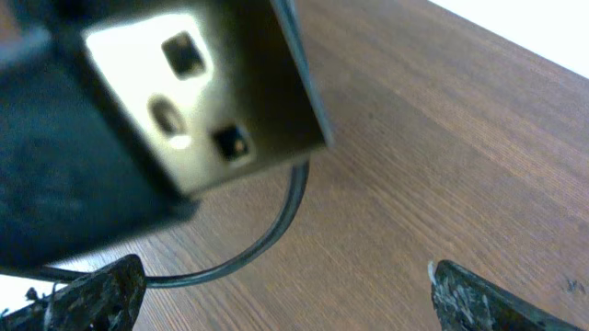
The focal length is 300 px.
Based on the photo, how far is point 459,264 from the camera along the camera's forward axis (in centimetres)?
23.2

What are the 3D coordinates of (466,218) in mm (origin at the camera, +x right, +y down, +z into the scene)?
(146, 45, 248)

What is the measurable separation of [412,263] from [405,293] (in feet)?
0.079

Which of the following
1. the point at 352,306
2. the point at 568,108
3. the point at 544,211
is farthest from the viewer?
the point at 568,108

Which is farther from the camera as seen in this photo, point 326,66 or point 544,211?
point 326,66

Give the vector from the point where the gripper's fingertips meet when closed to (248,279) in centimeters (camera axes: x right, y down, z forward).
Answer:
(-3.4, 5.8, 14.5)

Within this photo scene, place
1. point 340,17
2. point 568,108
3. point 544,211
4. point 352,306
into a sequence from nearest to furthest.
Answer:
point 352,306, point 544,211, point 568,108, point 340,17

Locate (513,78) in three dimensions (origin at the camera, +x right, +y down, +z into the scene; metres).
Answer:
(0.234, -0.091, 0.311)

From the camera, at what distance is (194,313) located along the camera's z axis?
9.12 inches

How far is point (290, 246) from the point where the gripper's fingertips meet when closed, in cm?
15.9

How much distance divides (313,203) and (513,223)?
0.543ft

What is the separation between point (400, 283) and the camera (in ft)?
0.753

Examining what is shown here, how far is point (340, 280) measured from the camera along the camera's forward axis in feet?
0.768

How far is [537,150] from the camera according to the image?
0.890ft

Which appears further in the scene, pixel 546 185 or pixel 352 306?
pixel 546 185

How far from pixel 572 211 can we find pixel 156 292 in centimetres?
34.7

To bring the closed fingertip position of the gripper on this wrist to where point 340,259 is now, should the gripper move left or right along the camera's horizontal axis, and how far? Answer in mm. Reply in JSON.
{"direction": "right", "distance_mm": 39}

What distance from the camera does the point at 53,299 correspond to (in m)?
0.064

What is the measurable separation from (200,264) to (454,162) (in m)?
0.243

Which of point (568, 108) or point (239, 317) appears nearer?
point (239, 317)

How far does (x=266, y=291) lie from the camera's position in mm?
235

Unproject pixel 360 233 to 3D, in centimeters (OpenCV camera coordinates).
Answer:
(5.7, 5.7, 25.0)

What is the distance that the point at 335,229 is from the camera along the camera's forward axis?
253 millimetres

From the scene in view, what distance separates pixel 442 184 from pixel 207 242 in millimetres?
212

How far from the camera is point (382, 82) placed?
32.4 cm

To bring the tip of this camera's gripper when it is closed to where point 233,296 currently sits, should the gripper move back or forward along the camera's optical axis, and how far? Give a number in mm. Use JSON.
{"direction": "forward", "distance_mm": 141}
